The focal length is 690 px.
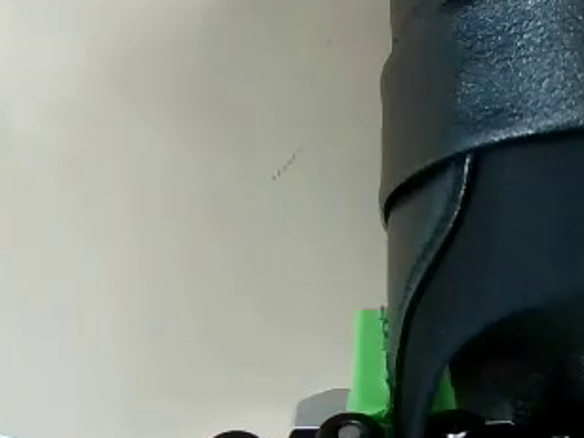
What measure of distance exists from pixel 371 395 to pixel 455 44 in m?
0.067

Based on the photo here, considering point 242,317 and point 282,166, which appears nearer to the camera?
point 282,166

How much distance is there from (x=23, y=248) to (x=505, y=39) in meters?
0.166

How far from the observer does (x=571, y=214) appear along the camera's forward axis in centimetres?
8.1

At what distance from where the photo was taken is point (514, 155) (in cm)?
8.5

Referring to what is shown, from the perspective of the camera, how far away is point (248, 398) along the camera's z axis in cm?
22.5

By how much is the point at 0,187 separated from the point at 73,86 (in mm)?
42

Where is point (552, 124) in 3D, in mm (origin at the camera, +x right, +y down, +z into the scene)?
(32, -12, 81)

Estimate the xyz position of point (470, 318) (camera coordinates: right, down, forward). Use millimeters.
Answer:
(24, 14, 90)

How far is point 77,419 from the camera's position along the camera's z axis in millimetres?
240

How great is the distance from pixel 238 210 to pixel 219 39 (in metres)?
0.048

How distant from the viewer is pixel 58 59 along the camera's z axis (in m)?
0.173

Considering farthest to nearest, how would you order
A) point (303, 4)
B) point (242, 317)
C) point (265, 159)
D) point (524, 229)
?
1. point (242, 317)
2. point (265, 159)
3. point (303, 4)
4. point (524, 229)

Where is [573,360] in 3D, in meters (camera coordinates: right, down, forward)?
(0.055, 0.029, 0.127)

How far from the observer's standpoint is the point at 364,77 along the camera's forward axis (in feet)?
0.550

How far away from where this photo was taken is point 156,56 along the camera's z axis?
6.70 inches

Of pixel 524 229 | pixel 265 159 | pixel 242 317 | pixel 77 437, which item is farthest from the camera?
pixel 77 437

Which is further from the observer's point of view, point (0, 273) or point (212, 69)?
point (0, 273)

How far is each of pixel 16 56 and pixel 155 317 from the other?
0.089 metres

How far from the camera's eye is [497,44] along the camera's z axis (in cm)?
8.6

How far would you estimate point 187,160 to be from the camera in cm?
18.4

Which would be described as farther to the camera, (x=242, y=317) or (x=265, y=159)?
(x=242, y=317)

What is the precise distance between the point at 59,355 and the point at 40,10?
0.116 meters
